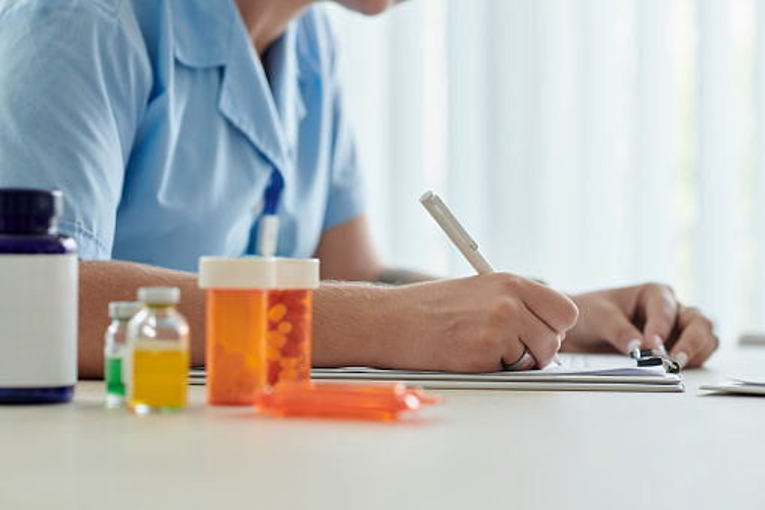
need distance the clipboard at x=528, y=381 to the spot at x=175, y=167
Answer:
49.8 cm
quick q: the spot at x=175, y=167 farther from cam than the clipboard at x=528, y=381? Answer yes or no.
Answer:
Yes
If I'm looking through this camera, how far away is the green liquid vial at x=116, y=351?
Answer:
76.1 cm
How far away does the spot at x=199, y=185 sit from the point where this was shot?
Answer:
128.2 cm
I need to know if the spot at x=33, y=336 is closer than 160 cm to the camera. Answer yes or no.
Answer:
Yes
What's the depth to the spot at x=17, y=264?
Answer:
73.7 cm
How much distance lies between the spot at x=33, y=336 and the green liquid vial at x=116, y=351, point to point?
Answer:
4.6 cm
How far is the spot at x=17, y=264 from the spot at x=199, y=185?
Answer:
55.0 cm
